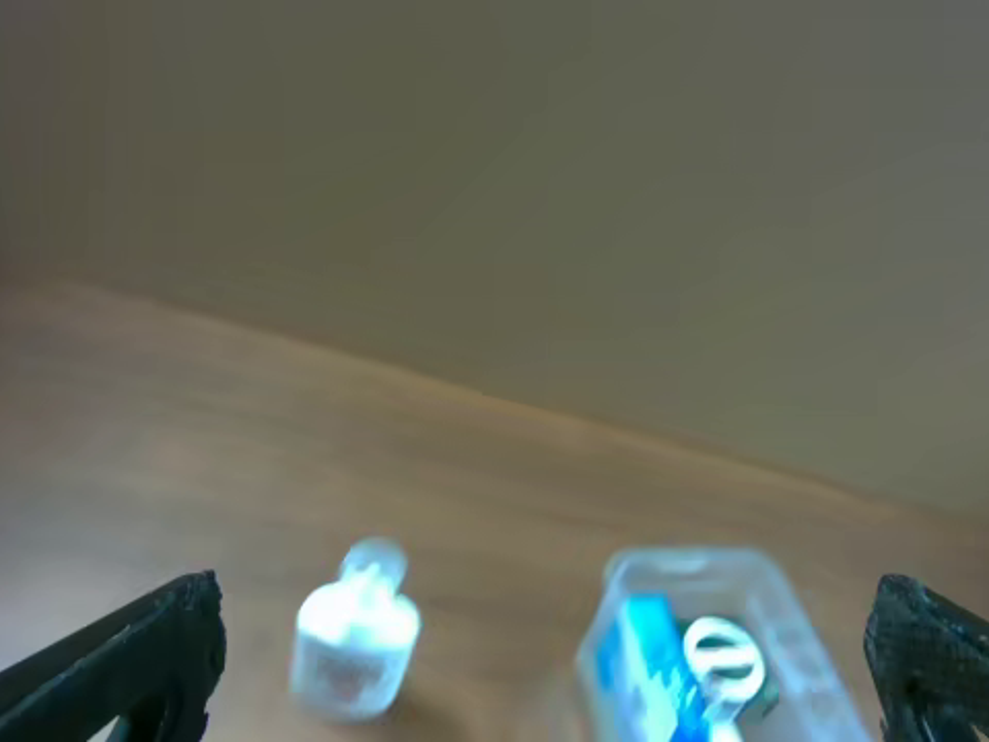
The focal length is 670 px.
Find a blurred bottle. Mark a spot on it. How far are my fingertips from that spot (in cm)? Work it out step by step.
Where the fingertips would meet: at (542, 609), depth ≈ 9.5 cm
Blurred bottle: at (357, 633), depth ≈ 34.1 cm
Forward = object depth − fingertip depth = 34.1 − 9.5 = 24.6 cm
Right of the fingertips ≈ -9.7 cm
Down from the fingertips ≈ 10.0 cm
Distance = √(forward² + right² + down²) = √(24.6² + (-9.7)² + 10.0²) = 28.3 cm
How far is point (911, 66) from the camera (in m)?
0.466
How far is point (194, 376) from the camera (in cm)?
56.9
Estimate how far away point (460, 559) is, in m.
0.509
